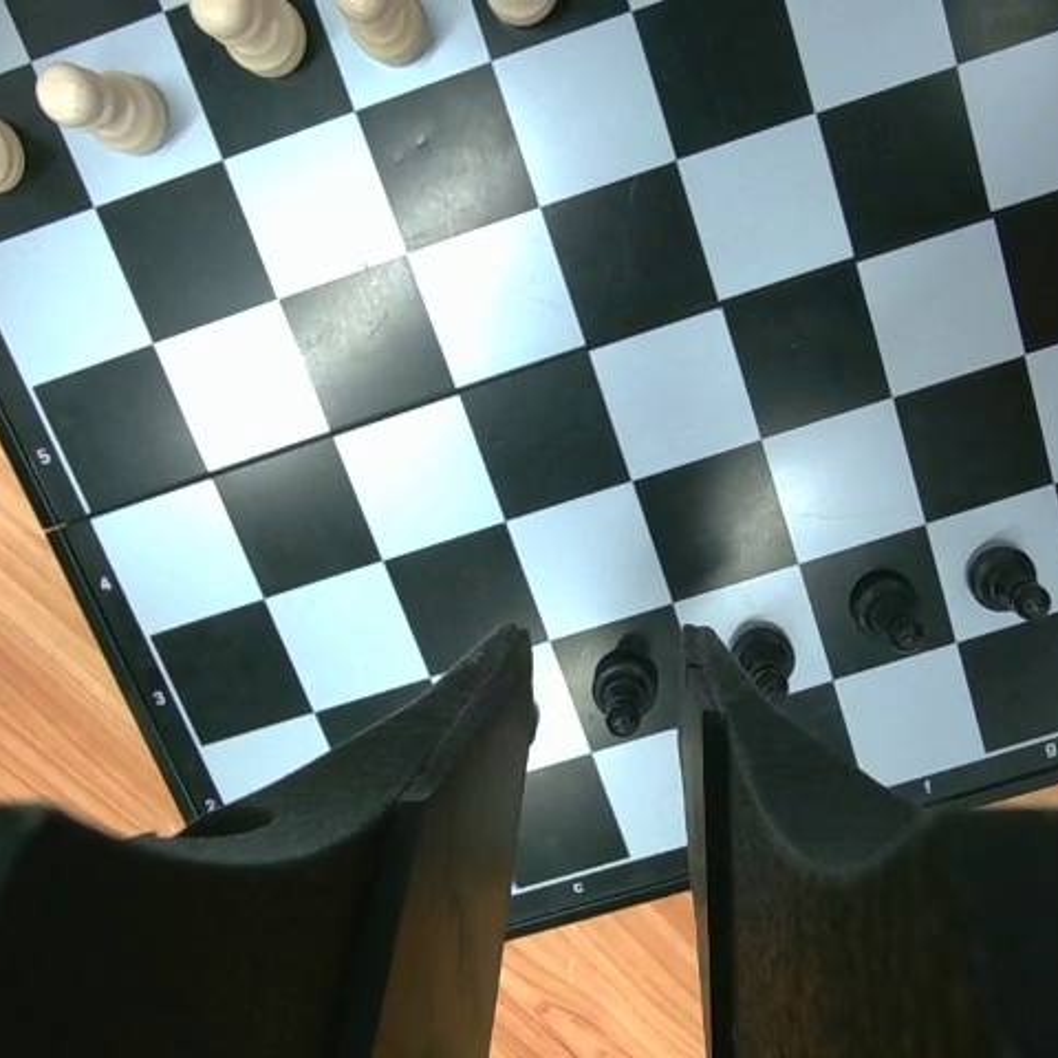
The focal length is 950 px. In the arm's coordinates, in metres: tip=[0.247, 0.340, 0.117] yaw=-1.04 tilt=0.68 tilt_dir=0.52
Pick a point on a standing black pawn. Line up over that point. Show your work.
Standing black pawn: at (624, 684)
Spot straight below the gripper: (615, 543)
Offset right in the image ≈ 0.003 m
Offset up in the image ≈ -0.033 m
Image right, in the arm's axes = (cos(yaw), sin(yaw)) = (cos(-1.04), sin(-1.04)) = (0.506, -0.862)
Image up, in the arm's axes = (-sin(yaw), cos(yaw)) = (0.862, 0.506)
Move = offset right × image right + offset up × image up = 0.003 × (0.506, -0.862) + (-0.033) × (0.862, 0.506) = (-0.027, -0.019) m
Goal = tip + move = (0.247, 0.340) + (-0.027, -0.019) = (0.220, 0.321) m
Distance to move = √((-0.027)² + (-0.019)²) = 0.033 m
Lined up to begin with (within 0.02 m)? 0.033 ≥ 0.02, so no
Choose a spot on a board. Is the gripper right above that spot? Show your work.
Board: at (444, 287)
Spot straight below the gripper: (615, 543)
Offset right in the image ≈ -0.037 m
Offset up in the image ≈ 0.059 m
Image right, in the arm's axes = (cos(yaw), sin(yaw)) = (cos(-1.04), sin(-1.04)) = (0.506, -0.862)
Image up, in the arm's axes = (-sin(yaw), cos(yaw)) = (0.862, 0.506)
Move = offset right × image right + offset up × image up = -0.037 × (0.506, -0.862) + 0.059 × (0.862, 0.506) = (0.032, 0.062) m
Goal = tip + move = (0.247, 0.340) + (0.032, 0.062) = (0.279, 0.402) m
Distance to move = √(0.032² + 0.062²) = 0.070 m
Lined up (within 0.02 m)? 0.070 ≥ 0.02, so no
